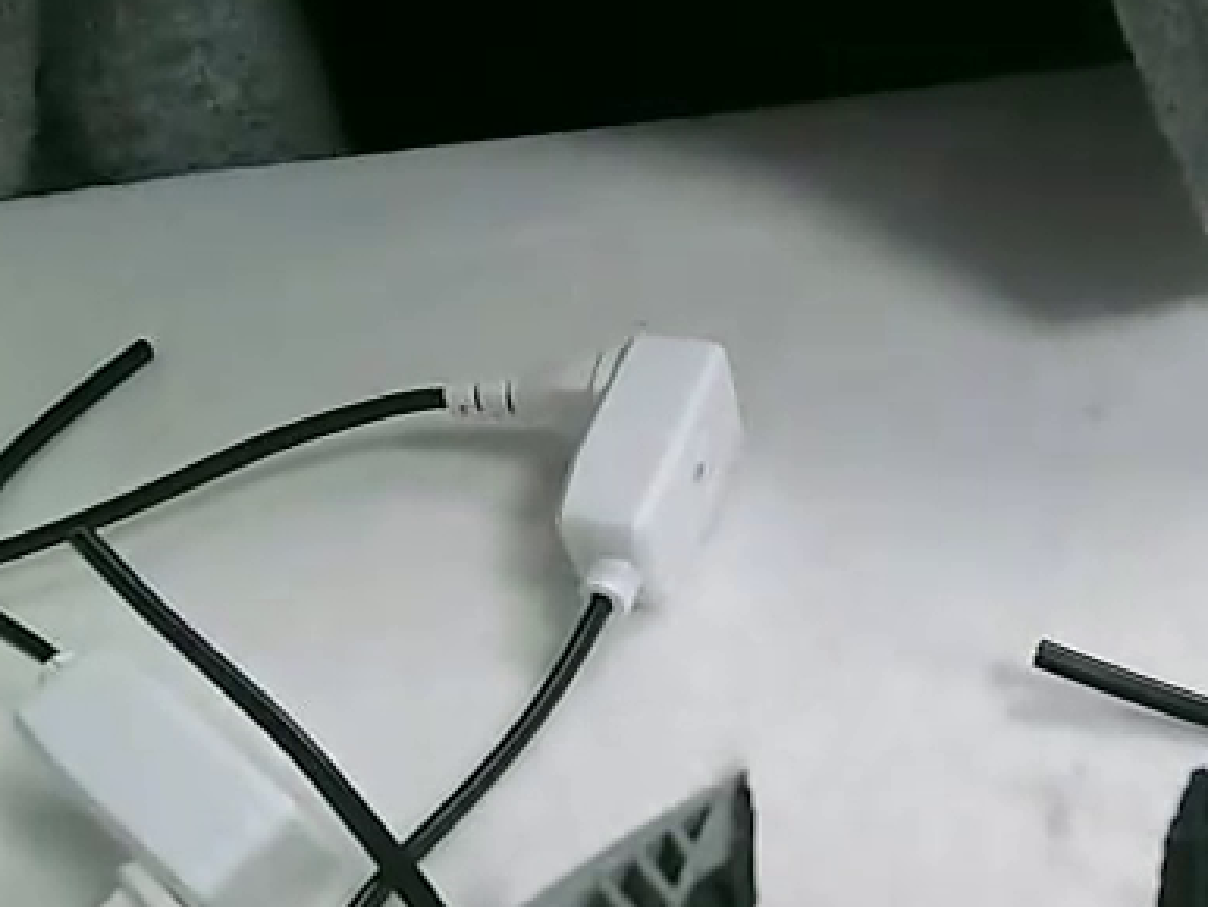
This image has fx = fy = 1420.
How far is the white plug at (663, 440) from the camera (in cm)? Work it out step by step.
True size ≈ 4.9 cm
Opposite edges: (603, 592), (702, 344)
Apparent size = √((702 − 603)² + (592 − 344)²) = 267 px
Depth = focal length × true size ÷ apparent size = 1420 × 4.9 ÷ 267 = 26.1 cm
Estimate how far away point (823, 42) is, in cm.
39.2
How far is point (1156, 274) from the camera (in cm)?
30.4
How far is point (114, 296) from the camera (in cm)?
32.7
